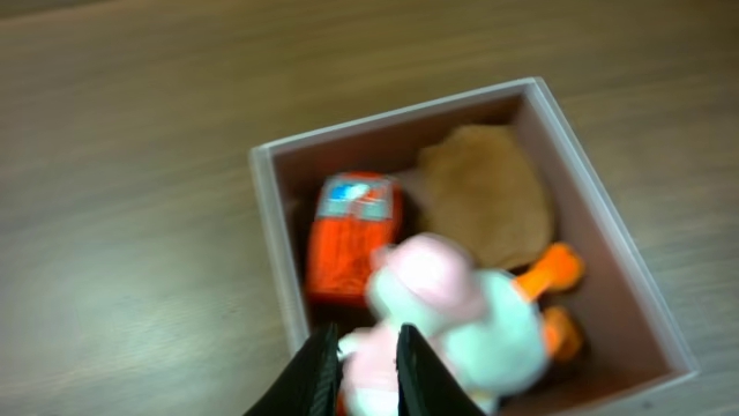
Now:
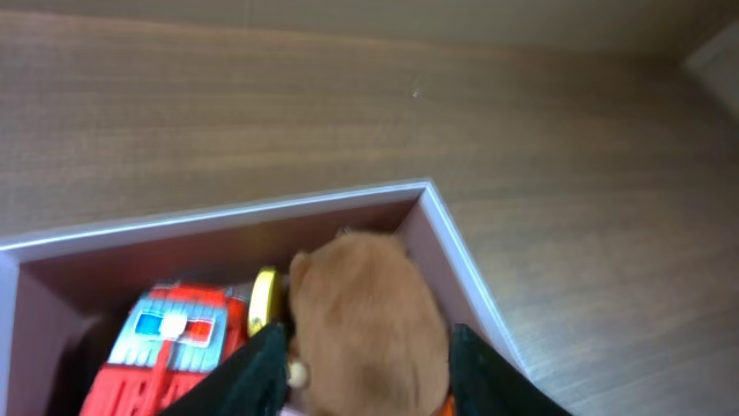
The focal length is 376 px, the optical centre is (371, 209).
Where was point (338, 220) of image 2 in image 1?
[459, 117]
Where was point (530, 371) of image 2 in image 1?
[634, 241]
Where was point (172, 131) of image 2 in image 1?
[320, 63]
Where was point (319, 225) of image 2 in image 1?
[444, 123]
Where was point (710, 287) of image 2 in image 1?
out of view
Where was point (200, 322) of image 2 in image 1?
[374, 190]
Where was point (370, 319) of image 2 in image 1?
[487, 186]
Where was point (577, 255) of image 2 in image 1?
[703, 138]
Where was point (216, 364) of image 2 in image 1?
[384, 217]
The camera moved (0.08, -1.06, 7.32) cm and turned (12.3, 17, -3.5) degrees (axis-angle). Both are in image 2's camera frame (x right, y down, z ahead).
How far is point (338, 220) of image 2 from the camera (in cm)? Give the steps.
Match in image 1: (459, 117)
Lens distortion: small
Without the rotation = (459, 117) rotated by (-12.3, -17, 3.5) degrees = (347, 203)
Disparity in y = 203 - 220 = -17 px
Pixels from centre = 203 - 209 = -6 px
Depth = (focal length * move down - pixels from centre * move ahead) / disparity = (376 * (-1.06) - (-6) * 7.32) / (-17) = (-398.56 - (-43.92)) / (-17) = -354.64 / (-17) = 20.9 cm
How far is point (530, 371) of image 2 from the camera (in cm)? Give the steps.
Match in image 1: (634, 241)
Lens distortion: small
Without the rotation = (634, 241) rotated by (-12.3, -17, 3.5) degrees = (496, 326)
Disparity in y = 326 - 371 = -45 px
Pixels from centre = 326 - 209 = 117 px
Depth = (focal length * move down - pixels from centre * move ahead) / disparity = (376 * (-1.06) - 117 * 7.32) / (-45) = (-398.56 - 856.44) / (-45) = -1255 / (-45) = 27.9 cm
